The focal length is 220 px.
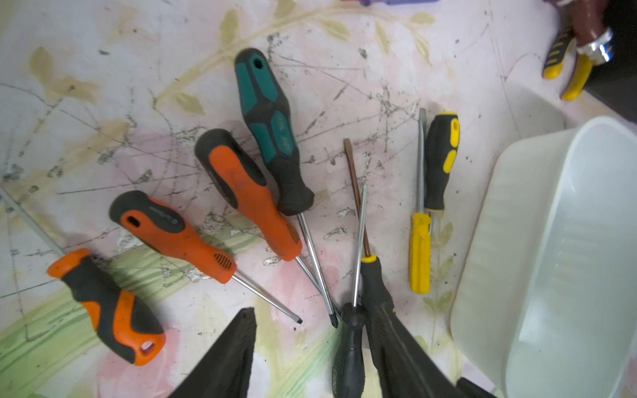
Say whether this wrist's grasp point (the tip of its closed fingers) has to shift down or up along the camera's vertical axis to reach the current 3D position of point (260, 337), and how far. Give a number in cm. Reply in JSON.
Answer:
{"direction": "down", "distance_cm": 6.0}

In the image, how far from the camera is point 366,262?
0.192 m

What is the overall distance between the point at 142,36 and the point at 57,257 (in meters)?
0.147

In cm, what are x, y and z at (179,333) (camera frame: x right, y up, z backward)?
(-10.0, -9.8, -16.7)

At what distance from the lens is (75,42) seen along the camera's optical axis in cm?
14.0

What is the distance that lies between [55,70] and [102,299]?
0.137 meters

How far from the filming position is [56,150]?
14.1cm

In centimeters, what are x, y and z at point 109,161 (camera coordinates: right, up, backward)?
(-13.7, 2.0, -14.9)

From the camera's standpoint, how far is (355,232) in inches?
7.98

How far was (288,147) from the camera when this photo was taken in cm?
15.4

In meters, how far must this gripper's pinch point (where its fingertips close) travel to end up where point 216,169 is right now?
0.100

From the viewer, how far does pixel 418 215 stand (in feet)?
0.679

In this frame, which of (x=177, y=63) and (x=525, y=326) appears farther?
(x=525, y=326)

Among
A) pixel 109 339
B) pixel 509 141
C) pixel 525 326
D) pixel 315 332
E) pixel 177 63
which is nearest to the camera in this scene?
pixel 109 339

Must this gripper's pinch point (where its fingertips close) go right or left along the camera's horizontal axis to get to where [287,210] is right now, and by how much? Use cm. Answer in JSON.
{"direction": "left", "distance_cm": 1.9}

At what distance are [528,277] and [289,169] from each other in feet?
0.672

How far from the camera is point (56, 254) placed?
14.4cm

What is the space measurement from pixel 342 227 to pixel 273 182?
71 mm

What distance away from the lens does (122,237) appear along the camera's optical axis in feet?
0.505

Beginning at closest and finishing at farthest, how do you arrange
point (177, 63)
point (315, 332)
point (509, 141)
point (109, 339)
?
point (109, 339), point (177, 63), point (315, 332), point (509, 141)

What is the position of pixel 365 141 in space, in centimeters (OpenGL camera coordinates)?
(4.6, 4.4, -19.9)

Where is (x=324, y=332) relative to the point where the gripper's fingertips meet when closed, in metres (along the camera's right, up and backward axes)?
(0.009, -0.066, -0.105)

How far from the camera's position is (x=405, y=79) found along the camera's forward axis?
0.679 ft

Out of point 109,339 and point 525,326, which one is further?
point 525,326

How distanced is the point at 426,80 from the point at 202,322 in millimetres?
276

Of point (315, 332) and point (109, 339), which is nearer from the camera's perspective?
point (109, 339)

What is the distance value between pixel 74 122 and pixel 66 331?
129mm
